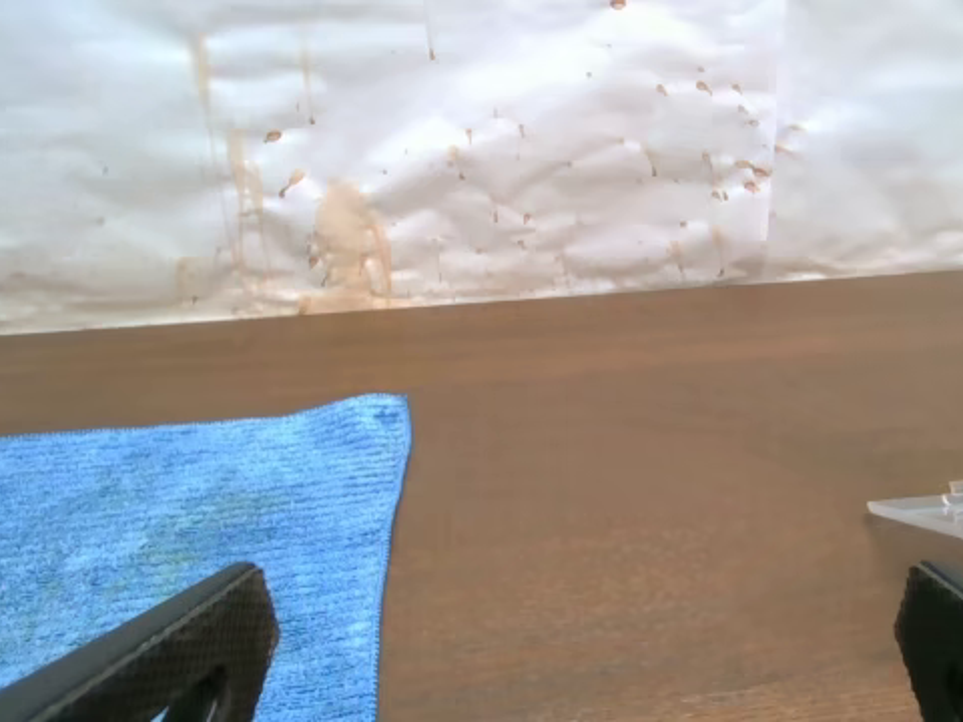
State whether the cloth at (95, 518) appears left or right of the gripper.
I'd say left.

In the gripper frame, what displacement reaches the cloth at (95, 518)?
The gripper should go 11.0 inches left, 6.4 inches down and 7.7 inches forward.

